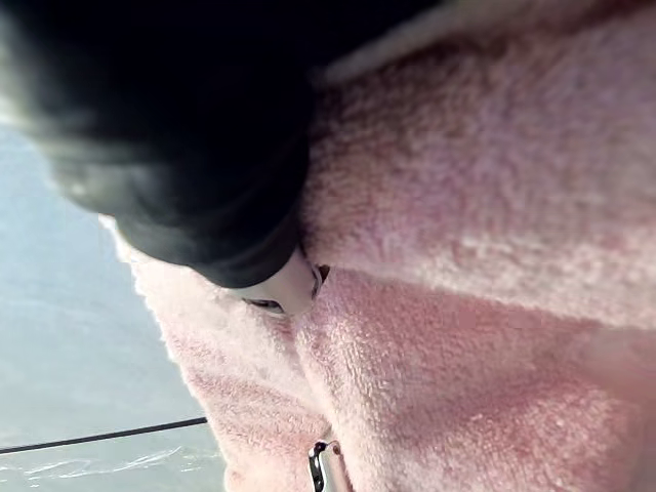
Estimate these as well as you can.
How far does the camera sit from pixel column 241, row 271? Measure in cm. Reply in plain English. Depth: 8.5 cm.
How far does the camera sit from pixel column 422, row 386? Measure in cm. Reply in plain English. Depth: 10.5 cm.
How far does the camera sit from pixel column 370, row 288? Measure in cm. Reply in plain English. Depth: 10.1 cm.
